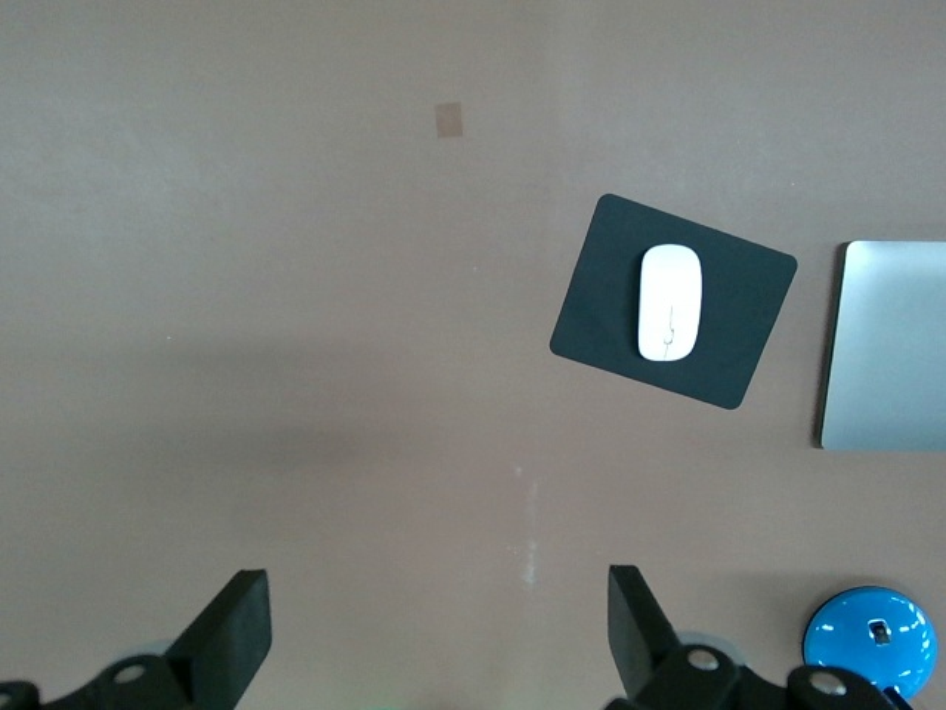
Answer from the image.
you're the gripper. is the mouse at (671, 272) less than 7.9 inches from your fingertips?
No
